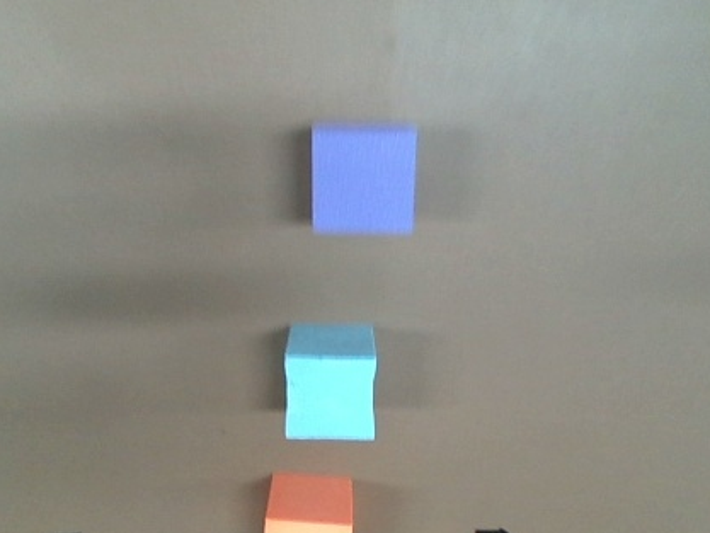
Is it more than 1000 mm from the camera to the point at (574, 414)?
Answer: no
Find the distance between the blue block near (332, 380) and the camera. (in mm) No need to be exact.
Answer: 413 mm
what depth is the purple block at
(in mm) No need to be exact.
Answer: 380 mm
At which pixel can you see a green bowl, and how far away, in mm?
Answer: not found
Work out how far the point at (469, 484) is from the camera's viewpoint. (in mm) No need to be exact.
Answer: 508 mm
